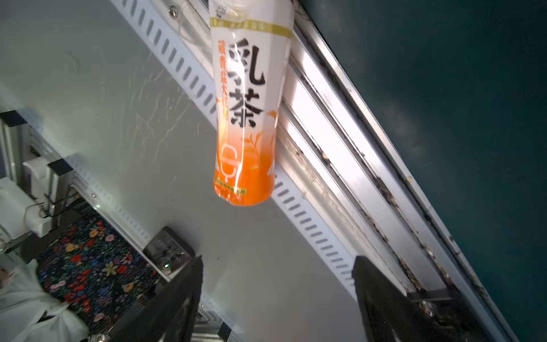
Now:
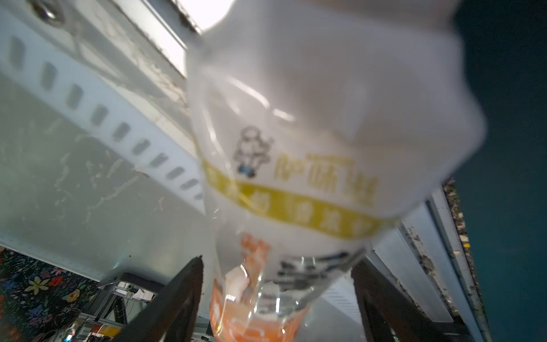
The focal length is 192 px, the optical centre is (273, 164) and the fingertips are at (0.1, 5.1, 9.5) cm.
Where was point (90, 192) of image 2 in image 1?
[164, 124]
